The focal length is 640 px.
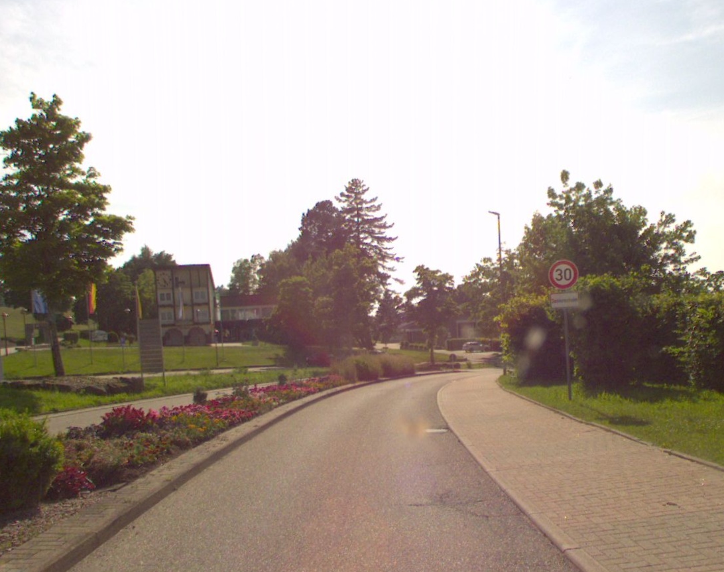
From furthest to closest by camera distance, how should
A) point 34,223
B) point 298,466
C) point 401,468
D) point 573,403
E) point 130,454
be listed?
point 34,223 → point 573,403 → point 298,466 → point 401,468 → point 130,454

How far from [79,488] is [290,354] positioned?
68303 mm

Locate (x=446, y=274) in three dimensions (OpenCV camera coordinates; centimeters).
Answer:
(801, -100, 5963)

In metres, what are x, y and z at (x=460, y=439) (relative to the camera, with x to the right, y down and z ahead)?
(1.64, 2.48, 10.28)

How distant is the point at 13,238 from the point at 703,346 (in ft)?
71.9

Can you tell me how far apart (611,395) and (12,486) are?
446 inches

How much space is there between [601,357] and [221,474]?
10.9m

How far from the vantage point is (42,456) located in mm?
5963

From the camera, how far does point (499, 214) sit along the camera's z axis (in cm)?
3010

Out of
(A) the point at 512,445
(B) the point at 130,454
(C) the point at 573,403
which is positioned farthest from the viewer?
(C) the point at 573,403

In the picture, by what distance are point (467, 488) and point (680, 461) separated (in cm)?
241

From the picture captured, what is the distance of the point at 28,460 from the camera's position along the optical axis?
5.86 m

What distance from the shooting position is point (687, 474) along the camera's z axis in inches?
244

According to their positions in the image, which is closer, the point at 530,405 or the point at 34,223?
the point at 530,405

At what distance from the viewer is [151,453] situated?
8.11 meters

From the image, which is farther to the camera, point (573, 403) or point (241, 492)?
point (573, 403)

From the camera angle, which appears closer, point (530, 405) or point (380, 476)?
point (380, 476)

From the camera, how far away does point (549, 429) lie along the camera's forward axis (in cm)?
1031

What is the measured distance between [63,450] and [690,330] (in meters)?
14.5

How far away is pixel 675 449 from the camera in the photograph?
7302 millimetres

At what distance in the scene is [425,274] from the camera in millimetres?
60145

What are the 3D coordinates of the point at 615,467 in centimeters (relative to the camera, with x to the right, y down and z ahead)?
(287, 201, 692)

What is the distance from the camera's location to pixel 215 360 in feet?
215
